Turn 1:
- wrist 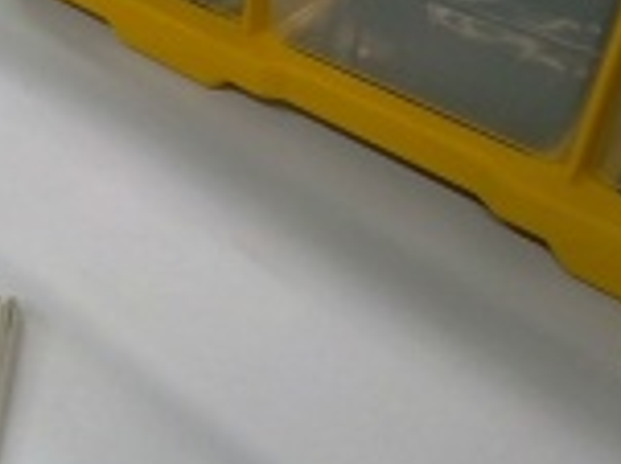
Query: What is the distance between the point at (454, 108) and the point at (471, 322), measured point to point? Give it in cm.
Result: 6.9
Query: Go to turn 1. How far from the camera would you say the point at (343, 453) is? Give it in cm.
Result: 23.6
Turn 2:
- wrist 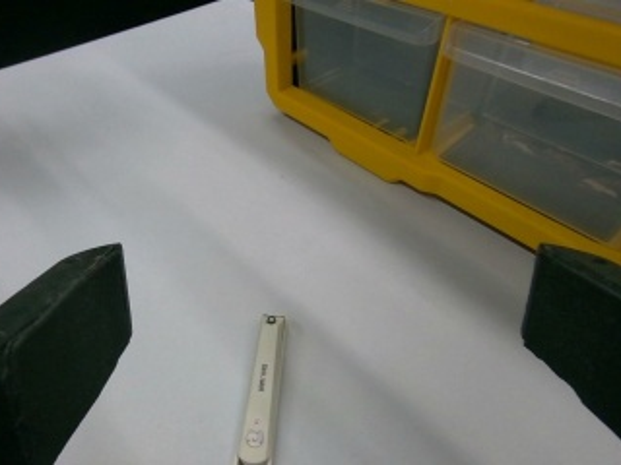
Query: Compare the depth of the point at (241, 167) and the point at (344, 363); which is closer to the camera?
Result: point at (344, 363)
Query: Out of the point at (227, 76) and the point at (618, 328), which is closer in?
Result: point at (618, 328)
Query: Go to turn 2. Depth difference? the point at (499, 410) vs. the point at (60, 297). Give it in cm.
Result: 11.5
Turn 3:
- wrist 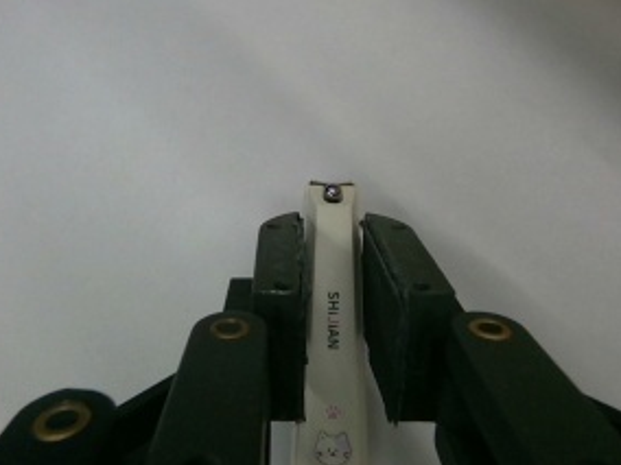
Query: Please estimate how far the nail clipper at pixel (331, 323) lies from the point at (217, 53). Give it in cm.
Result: 10.8
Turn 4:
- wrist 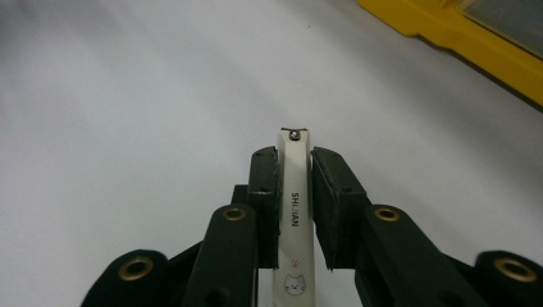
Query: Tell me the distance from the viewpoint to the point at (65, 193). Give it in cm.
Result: 16.0
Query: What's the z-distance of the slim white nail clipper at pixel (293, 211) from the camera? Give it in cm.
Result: 8.0
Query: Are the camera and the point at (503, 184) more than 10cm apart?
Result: Yes.
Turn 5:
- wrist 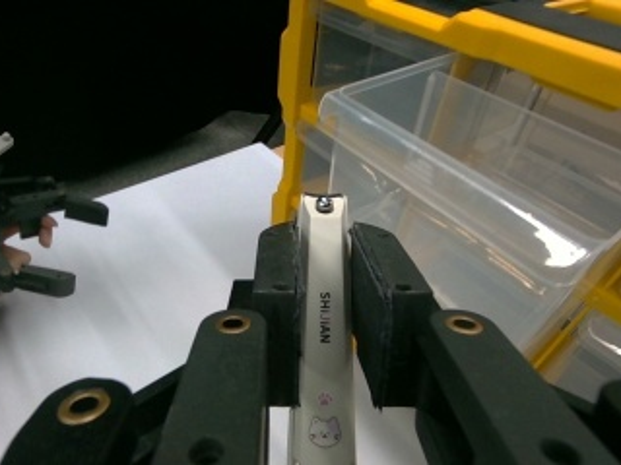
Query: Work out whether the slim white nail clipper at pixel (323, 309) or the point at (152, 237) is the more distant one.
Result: point at (152, 237)
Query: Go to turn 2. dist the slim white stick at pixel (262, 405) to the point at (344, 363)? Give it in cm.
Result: 4.4
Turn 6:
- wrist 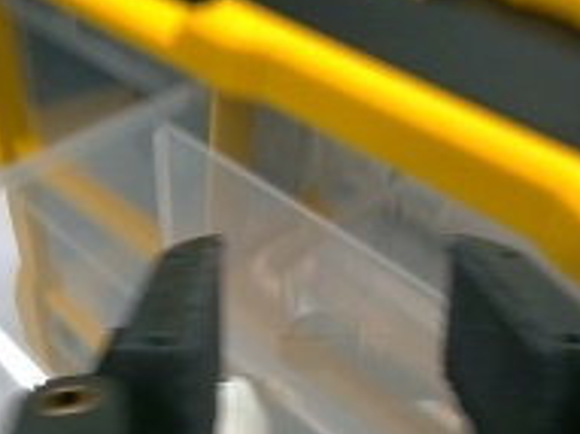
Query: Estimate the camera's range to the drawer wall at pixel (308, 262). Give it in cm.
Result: 16.4
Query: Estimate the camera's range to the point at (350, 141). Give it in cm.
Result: 16.0
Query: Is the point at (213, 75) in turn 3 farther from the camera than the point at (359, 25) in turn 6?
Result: No.
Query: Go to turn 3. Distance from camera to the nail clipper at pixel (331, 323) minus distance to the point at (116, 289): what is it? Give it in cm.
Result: -4.0
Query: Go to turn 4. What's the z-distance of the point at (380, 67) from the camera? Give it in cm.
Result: 19.2
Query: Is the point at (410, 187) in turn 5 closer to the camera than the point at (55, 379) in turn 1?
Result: Yes.
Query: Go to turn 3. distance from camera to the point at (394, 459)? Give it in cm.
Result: 10.4
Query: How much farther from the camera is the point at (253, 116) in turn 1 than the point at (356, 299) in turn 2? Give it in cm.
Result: 11.0
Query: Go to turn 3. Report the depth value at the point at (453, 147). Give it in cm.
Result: 13.7
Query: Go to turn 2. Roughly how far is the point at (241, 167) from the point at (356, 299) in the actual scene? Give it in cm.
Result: 13.1
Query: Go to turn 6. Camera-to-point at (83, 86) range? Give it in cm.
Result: 24.1
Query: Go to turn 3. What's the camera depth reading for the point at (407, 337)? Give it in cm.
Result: 7.1
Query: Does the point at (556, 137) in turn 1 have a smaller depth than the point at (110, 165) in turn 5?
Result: Yes.
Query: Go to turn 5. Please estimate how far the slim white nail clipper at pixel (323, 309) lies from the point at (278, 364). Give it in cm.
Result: 1.4
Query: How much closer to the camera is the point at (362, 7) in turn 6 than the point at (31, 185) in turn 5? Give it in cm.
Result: 18.6
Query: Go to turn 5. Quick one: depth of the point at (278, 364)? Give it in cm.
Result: 7.4
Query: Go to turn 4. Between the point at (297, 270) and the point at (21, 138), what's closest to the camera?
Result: point at (297, 270)
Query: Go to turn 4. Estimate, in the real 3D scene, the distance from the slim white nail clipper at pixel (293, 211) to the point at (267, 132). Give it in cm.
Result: 9.8
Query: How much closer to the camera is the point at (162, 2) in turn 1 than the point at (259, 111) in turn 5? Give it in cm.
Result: 153.8
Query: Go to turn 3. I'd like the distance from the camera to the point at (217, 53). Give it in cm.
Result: 15.2
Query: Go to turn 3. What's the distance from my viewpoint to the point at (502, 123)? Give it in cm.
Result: 14.0
